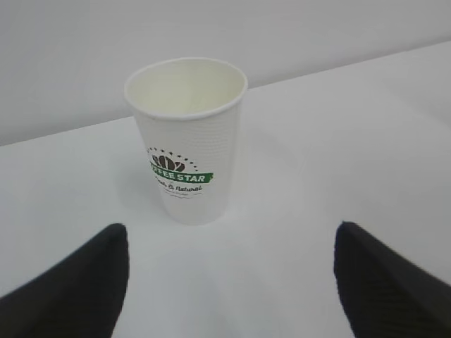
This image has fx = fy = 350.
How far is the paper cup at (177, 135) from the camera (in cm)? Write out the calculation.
Physical size ≈ 12.5 cm
Edge pixels: (165, 208), (190, 58)
Size in pixels = sqrt((190 - 165)^2 + (208 - 58)^2) = 152 px
Distance = focal length * physical size / size in pixels = 350 * 12.5 / 152 = 28.8 cm
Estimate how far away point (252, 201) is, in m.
0.31
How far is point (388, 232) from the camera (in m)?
0.28
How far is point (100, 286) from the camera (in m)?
0.09
